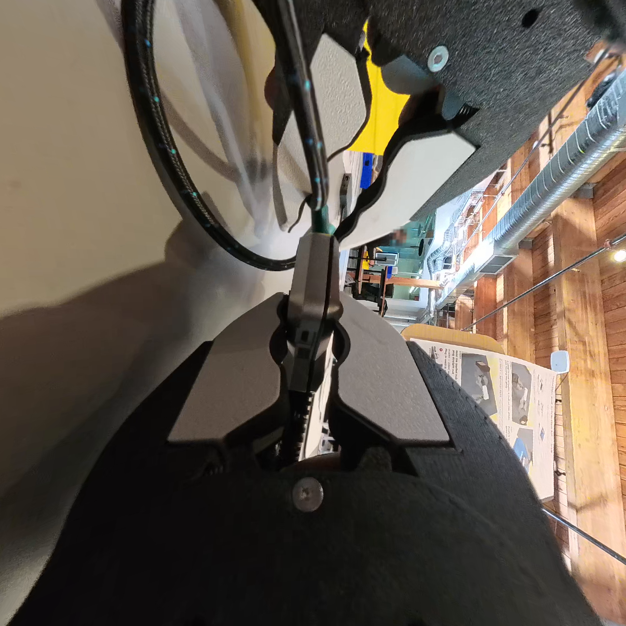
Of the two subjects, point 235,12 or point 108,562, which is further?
point 235,12

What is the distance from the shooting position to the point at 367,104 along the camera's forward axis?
0.099m

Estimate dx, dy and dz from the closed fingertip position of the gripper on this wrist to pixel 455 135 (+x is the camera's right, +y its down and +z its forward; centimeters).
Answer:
(5.6, -6.0, -4.3)

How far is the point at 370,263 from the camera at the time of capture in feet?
16.373

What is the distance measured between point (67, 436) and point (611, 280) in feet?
14.390

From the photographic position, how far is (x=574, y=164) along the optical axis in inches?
98.34

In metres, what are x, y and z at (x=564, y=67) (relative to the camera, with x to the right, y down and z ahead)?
(0.078, -0.076, 0.081)

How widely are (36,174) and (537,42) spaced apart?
139 mm

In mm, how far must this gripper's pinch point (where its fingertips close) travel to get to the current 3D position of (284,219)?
49

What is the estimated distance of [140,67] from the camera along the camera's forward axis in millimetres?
78

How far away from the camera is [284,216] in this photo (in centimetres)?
14.9

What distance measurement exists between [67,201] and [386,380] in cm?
9.9

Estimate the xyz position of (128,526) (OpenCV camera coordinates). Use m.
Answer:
(-0.032, 0.037, 0.046)

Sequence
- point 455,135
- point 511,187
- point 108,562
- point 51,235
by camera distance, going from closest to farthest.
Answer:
point 108,562, point 51,235, point 455,135, point 511,187

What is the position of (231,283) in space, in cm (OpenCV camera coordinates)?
(-4.6, -1.6, 14.8)

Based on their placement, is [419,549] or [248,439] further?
[248,439]

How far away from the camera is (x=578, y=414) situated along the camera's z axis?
2.710 m

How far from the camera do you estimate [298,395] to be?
115mm

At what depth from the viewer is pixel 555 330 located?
3680mm

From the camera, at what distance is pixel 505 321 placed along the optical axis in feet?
13.974

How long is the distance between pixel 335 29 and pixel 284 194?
6.2 cm

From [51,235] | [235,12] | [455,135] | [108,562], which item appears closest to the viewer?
[108,562]

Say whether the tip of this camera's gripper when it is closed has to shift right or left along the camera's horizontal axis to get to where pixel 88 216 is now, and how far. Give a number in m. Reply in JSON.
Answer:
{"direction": "left", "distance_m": 0.061}

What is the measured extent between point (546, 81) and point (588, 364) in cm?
401.6

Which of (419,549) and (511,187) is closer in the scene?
(419,549)

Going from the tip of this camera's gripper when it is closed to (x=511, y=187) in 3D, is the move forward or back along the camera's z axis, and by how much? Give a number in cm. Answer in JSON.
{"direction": "forward", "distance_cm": 472.0}

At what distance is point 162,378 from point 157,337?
18 mm
